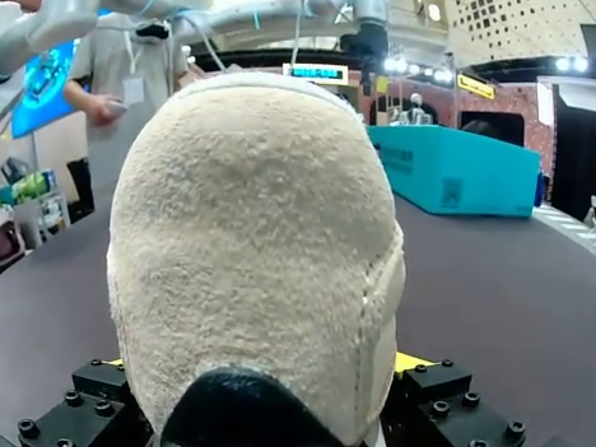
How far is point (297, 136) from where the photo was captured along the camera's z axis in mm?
51

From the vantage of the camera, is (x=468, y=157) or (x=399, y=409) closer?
(x=399, y=409)

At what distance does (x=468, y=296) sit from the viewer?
18.3cm

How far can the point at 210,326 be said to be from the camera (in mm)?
45

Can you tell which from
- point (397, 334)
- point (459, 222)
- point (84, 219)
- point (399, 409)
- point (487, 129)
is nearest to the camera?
point (399, 409)

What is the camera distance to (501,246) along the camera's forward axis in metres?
0.277

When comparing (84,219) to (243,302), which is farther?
(84,219)

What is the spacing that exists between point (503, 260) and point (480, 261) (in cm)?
4.1

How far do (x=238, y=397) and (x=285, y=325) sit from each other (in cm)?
1.6

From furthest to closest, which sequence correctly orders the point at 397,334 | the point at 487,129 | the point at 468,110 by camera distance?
the point at 468,110 → the point at 487,129 → the point at 397,334

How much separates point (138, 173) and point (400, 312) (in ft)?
0.575

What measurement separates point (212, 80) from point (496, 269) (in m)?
0.293

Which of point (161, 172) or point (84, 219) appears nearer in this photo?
point (161, 172)

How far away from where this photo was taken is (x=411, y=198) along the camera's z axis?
0.459m

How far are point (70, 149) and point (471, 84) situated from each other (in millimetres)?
6890

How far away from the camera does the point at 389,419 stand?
0.070 meters

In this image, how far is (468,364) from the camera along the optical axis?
0.385 ft

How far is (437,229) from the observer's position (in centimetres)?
32.7

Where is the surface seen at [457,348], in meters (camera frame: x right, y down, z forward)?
(0.102, 0.073, 0.132)

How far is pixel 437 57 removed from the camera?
4364mm

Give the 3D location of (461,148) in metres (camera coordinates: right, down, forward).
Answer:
(0.262, -0.126, 0.361)

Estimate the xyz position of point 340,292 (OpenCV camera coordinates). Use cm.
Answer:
(0.8, 1.3, 5.1)

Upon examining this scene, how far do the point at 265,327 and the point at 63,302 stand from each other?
0.769 feet
